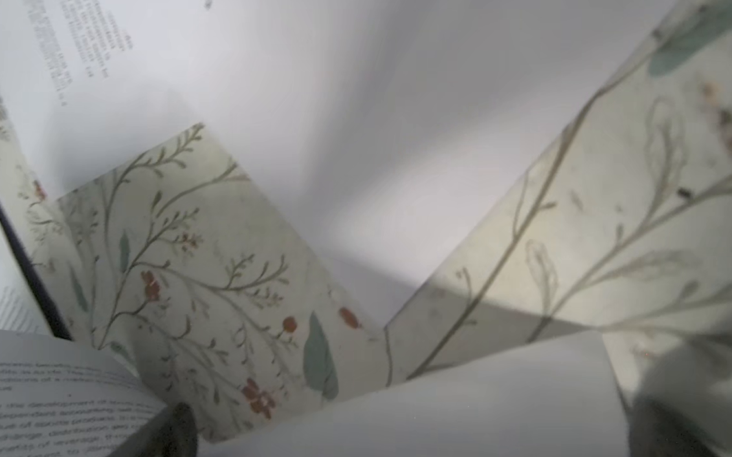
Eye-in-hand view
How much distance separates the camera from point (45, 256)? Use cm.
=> 30.0
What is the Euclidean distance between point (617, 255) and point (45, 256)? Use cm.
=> 32.9
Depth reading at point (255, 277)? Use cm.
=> 17.0
